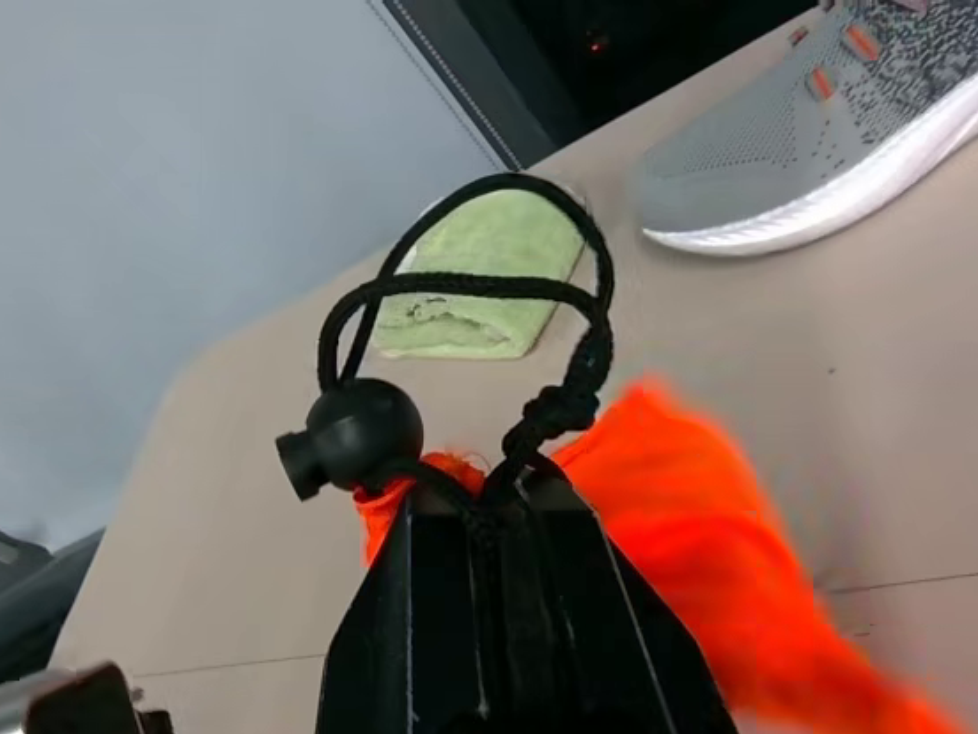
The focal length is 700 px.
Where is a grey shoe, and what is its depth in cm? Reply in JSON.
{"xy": [807, 144], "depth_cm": 32.2}
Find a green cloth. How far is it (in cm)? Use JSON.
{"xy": [495, 234], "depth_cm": 46.5}
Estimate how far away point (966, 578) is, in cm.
23.4
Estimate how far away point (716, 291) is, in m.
0.371
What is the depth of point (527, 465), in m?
0.094
